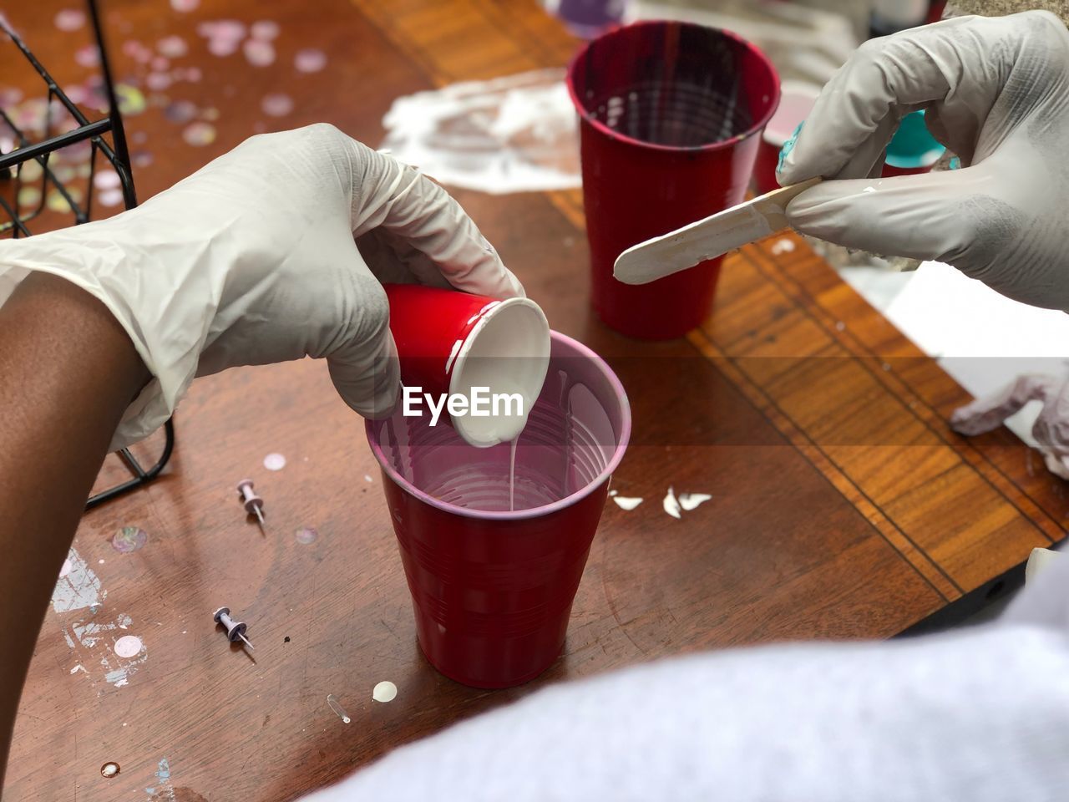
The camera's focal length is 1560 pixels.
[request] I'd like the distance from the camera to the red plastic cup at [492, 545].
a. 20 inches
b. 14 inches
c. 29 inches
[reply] a
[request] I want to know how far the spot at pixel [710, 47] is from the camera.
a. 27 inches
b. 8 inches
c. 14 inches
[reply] a
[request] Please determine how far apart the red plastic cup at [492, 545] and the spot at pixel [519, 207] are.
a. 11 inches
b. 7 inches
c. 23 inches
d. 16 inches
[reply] a
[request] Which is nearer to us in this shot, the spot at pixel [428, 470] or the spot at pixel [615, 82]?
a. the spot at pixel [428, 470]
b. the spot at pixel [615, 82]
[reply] a
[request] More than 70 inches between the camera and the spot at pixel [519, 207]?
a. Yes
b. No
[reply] b
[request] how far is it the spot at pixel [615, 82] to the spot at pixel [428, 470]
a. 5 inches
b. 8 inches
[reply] b
